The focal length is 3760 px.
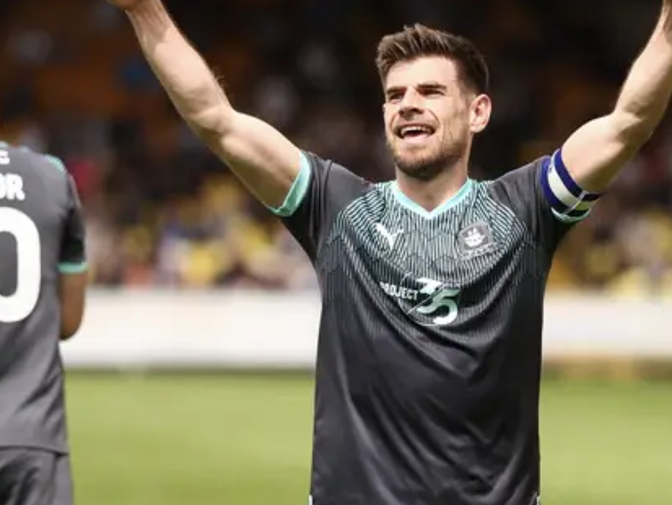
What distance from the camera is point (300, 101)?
60512 mm

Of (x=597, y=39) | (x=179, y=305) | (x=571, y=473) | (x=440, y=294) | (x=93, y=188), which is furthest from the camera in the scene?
(x=597, y=39)

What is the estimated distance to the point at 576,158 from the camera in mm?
10159

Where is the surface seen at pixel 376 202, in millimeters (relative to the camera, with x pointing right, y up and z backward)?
(113, 138, -10424)

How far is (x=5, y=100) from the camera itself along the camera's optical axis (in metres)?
58.1

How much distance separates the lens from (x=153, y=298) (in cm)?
4426

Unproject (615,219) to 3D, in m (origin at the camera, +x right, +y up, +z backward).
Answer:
(4.02, 0.48, -54.12)

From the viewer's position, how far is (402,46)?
1035cm

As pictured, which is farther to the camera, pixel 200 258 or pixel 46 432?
pixel 200 258

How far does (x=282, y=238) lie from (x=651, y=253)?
5018 millimetres

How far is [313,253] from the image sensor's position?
10561 mm

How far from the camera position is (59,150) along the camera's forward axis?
5741cm

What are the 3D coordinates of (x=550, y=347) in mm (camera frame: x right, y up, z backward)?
(2524, -1118, -44228)

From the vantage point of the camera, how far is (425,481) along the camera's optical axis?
990 cm

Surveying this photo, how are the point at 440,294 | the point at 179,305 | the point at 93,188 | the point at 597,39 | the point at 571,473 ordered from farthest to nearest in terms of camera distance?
1. the point at 597,39
2. the point at 93,188
3. the point at 179,305
4. the point at 571,473
5. the point at 440,294

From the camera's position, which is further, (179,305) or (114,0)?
(179,305)

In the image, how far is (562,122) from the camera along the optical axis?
203 feet

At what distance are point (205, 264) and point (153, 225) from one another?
130 inches

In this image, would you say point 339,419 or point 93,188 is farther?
point 93,188

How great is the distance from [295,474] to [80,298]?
51.2 ft

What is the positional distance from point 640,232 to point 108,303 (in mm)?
11315

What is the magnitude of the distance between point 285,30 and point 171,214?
12351 millimetres

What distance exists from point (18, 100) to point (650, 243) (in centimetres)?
1074
